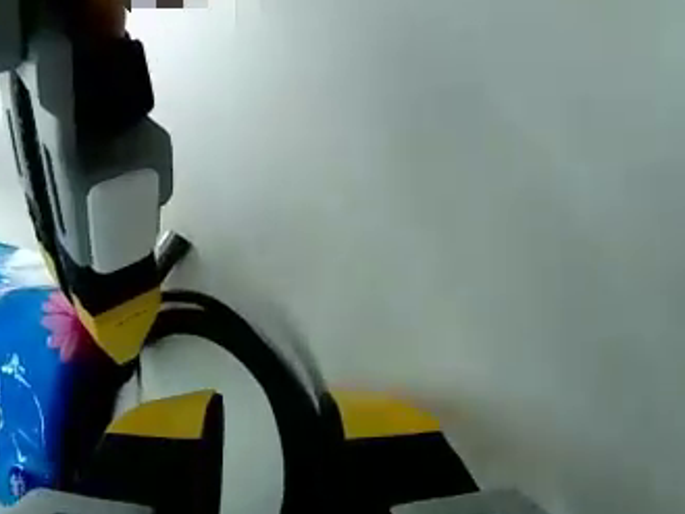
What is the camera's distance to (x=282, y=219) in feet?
0.569

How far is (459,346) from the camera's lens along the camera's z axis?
126 mm

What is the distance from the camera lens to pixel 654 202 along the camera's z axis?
10.7 centimetres

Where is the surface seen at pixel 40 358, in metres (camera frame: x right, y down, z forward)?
(-0.137, 0.054, 0.166)

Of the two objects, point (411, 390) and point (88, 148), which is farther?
point (411, 390)

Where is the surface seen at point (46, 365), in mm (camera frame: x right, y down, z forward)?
(-132, 56, 166)

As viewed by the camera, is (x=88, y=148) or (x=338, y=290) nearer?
(x=88, y=148)

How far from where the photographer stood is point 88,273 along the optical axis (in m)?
0.117

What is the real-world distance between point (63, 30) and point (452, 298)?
0.125 meters

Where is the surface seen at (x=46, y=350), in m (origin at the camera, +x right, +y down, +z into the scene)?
(-0.133, 0.049, 0.168)

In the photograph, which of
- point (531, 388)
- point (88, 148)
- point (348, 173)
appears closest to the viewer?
point (88, 148)

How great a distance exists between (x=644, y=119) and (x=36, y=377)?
0.871 ft

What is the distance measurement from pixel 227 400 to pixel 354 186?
0.308 feet

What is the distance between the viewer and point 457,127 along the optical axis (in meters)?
0.148

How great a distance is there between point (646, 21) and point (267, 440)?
205 mm

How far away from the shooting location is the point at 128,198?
102 mm

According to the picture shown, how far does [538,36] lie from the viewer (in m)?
0.141

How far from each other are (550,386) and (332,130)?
5.02 inches

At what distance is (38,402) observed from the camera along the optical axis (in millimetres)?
162

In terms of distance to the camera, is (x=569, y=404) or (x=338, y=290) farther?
(x=338, y=290)

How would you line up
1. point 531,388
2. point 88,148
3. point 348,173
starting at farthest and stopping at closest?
point 348,173 > point 531,388 > point 88,148

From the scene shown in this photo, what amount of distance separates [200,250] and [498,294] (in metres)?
0.128

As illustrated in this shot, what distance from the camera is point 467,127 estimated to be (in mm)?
146
